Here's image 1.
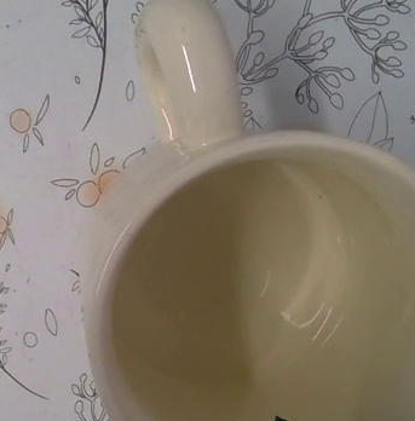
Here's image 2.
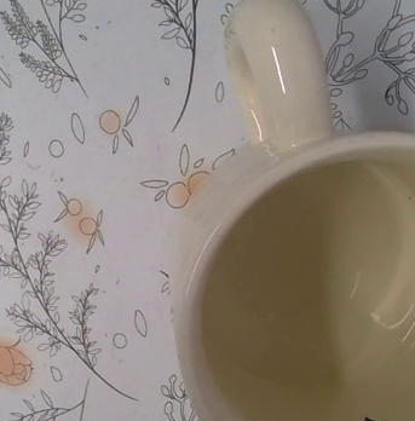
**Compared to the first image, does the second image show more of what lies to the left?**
yes

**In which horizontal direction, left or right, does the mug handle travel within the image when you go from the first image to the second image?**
right

